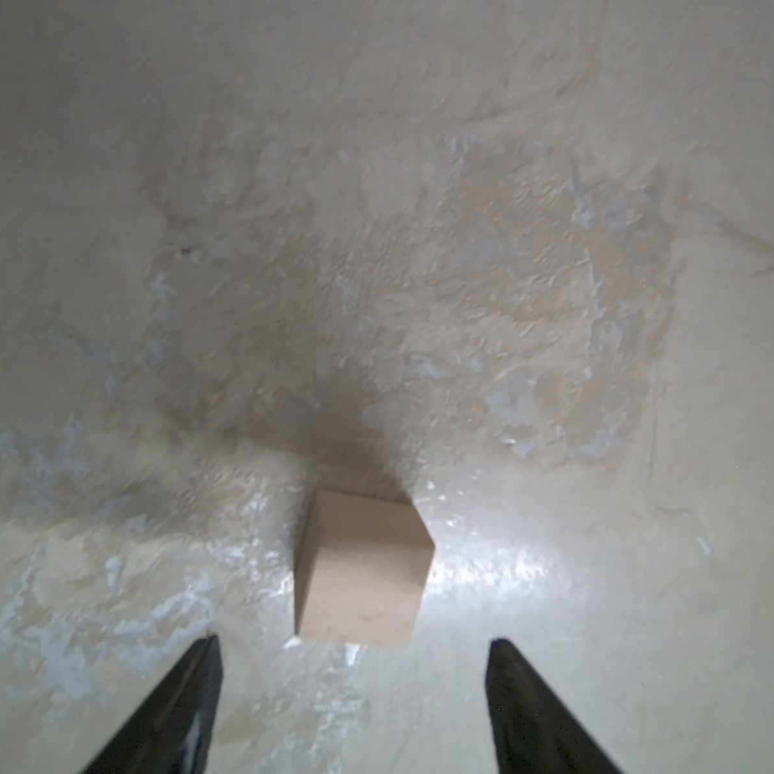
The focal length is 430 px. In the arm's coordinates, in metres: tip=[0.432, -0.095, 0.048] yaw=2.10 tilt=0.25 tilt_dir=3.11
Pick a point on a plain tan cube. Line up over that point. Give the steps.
Plain tan cube: at (367, 546)
Where the gripper would land: (343, 584)
Offset right in the image ~ 0.006 m
Offset up in the image ~ 0.009 m
Image right, in the arm's axes = (cos(yaw), sin(yaw)) = (cos(2.10), sin(2.10)) = (-0.505, 0.863)
Image up, in the arm's axes = (-sin(yaw), cos(yaw)) = (-0.863, -0.505)
Move = offset right * image right + offset up * image up = 0.006 * (-0.505, 0.863) + 0.009 * (-0.863, -0.505) = (-0.011, 0.001) m
Goal = tip + move = (0.432, -0.095) + (-0.011, 0.001) = (0.421, -0.094) m
Length of the move = sqrt((-0.011)**2 + 0.001**2) = 0.011 m
Lined up before the move (within 0.02 m)? 0.011 < 0.02, so yes
